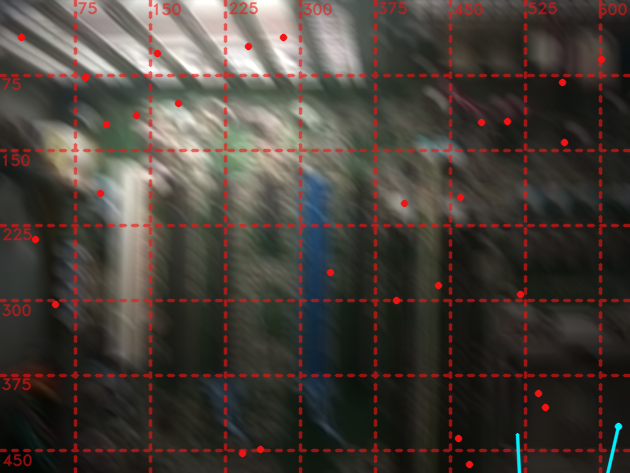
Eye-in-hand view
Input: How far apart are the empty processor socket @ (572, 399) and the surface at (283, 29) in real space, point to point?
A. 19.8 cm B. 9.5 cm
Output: A
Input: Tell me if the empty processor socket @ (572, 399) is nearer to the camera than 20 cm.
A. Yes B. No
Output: B
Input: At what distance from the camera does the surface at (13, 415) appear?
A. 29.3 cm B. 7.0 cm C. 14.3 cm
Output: A
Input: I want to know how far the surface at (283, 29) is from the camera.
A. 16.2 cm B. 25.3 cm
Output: B
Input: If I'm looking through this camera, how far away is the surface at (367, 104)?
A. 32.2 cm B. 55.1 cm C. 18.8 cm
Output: A
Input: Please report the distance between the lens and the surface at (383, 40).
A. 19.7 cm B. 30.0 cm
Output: B
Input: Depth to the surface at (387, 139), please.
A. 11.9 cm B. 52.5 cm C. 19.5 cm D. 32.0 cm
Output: D
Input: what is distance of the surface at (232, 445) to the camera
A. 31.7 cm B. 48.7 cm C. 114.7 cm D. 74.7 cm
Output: A
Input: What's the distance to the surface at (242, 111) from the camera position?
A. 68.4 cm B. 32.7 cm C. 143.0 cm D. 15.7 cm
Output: B
